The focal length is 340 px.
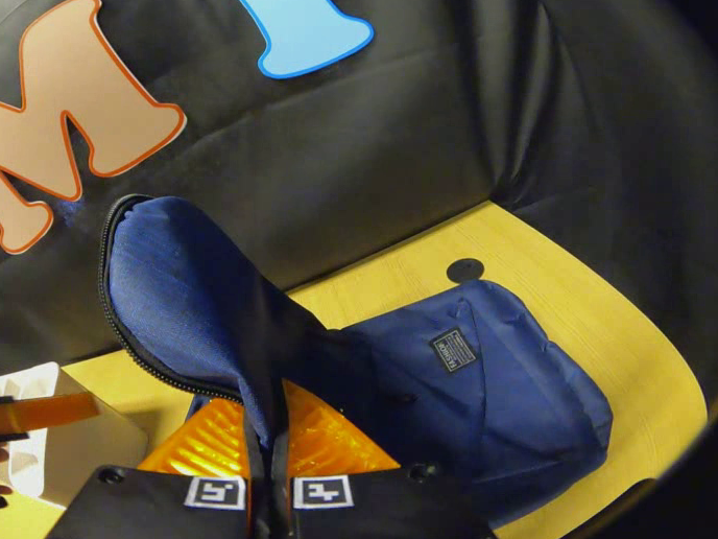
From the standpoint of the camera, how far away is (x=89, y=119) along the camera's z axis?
0.254m

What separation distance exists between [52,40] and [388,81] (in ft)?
1.445

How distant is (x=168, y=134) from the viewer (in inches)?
12.41

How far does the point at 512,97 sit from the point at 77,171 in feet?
2.095

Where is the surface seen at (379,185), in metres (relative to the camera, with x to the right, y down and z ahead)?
(0.032, -0.133, 0.459)

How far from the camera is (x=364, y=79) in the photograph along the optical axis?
0.359 metres

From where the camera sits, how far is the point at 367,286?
0.492m

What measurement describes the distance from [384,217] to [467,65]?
11.67 inches

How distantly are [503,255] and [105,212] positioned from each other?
1.781ft

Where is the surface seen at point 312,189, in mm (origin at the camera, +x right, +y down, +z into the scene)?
(-60, -121, 430)

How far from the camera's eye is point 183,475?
58 mm

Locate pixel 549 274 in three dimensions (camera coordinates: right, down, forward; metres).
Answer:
(0.244, 0.012, 0.371)

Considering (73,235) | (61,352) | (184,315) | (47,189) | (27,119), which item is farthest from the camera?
(61,352)

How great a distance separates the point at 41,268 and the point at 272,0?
1.832 feet

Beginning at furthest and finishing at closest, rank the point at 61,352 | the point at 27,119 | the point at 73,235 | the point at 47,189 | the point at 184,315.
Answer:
the point at 61,352
the point at 73,235
the point at 47,189
the point at 27,119
the point at 184,315

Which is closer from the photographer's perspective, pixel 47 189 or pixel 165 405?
pixel 47 189

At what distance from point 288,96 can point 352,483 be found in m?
0.414

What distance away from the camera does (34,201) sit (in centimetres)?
27.0

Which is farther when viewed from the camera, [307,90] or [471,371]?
[307,90]

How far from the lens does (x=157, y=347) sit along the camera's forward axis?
93 millimetres

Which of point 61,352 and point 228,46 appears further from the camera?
point 61,352

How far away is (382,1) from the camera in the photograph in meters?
0.299

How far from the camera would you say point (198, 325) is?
9.3 cm
